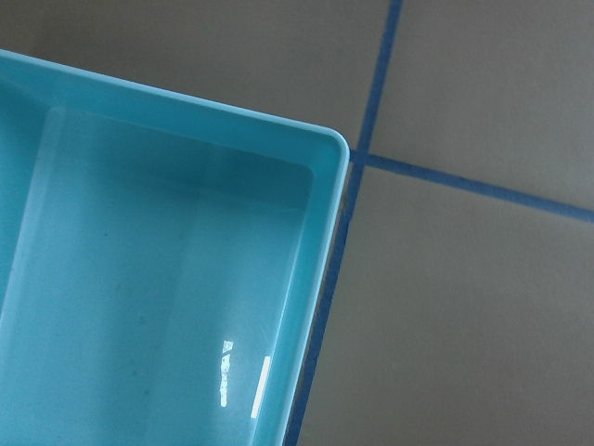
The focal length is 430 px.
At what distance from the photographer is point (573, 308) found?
370 millimetres

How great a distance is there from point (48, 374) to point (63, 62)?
0.840 feet

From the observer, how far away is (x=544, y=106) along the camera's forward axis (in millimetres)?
368

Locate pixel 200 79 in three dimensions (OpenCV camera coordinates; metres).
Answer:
(-0.081, -0.118, 0.356)

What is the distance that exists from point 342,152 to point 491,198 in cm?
18.3

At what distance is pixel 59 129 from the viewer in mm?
349

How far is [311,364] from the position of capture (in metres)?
0.36

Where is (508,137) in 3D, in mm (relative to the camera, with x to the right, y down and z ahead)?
(179, -71, 367)

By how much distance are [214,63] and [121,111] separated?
8.7 centimetres

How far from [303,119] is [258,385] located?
0.23m

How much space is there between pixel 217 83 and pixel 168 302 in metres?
0.19

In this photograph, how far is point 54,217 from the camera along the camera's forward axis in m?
0.35

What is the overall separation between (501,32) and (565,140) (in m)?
0.11

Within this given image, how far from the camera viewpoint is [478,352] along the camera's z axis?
14.43 inches

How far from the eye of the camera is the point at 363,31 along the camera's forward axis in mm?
361

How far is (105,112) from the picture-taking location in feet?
1.12

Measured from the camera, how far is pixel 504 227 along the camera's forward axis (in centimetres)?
36.7

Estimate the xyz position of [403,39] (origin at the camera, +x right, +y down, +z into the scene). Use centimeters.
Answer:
(8.9, -15.4, 36.3)
